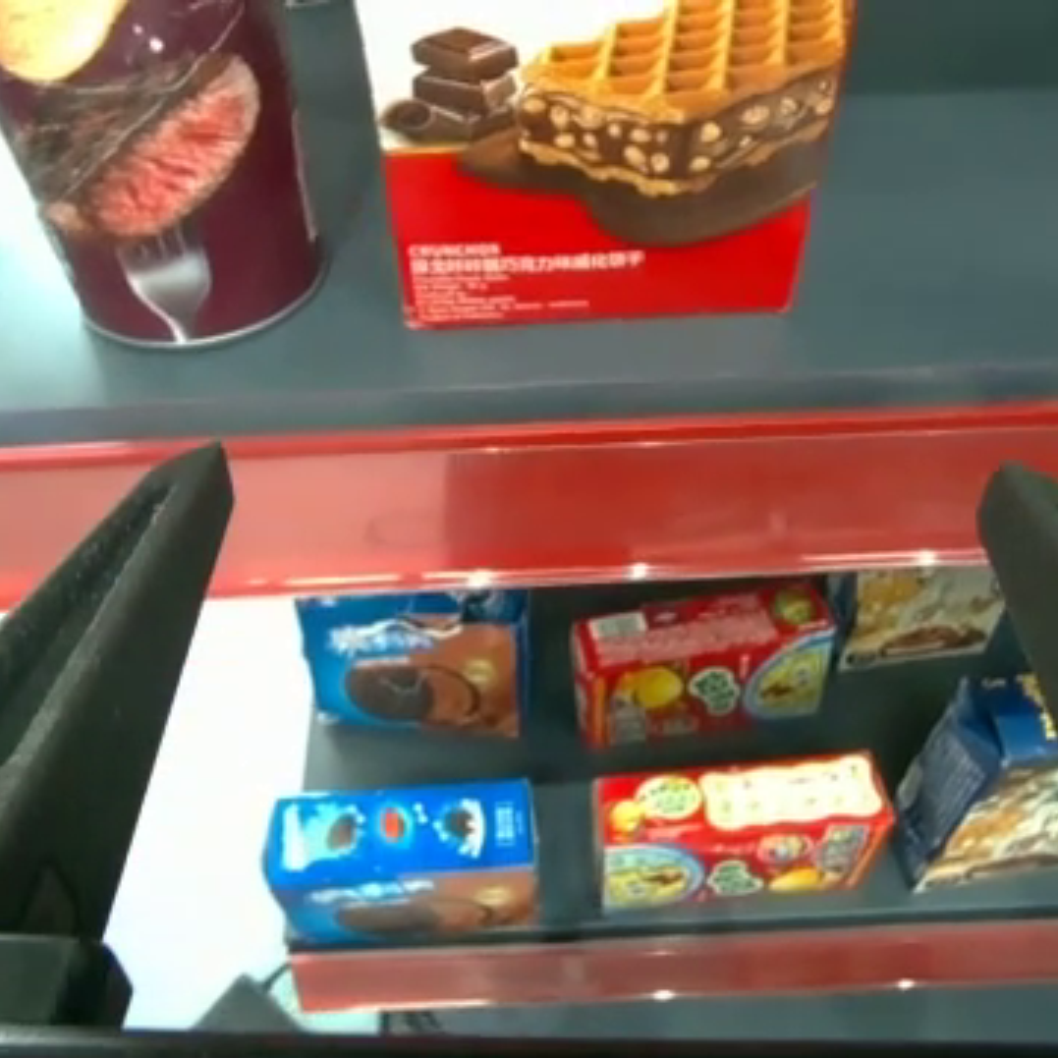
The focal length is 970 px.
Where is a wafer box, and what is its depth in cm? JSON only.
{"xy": [602, 131], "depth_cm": 19.9}
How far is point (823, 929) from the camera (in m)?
0.521
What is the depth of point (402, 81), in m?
0.189
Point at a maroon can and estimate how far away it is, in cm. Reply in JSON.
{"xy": [137, 86], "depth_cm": 19.3}
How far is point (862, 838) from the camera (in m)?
0.488
